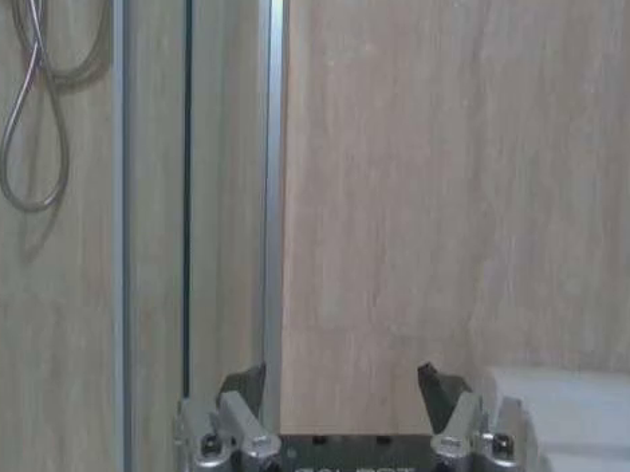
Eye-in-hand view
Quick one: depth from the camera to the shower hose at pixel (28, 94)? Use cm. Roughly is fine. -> 89 cm
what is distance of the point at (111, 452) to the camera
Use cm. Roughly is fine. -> 89 cm
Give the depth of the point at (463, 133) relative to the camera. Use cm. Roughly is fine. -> 81 cm
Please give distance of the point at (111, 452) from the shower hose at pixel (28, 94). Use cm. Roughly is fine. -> 57 cm
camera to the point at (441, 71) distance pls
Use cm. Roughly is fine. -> 81 cm
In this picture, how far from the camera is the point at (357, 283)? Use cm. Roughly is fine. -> 85 cm
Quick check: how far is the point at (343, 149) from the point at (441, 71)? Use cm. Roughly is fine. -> 21 cm
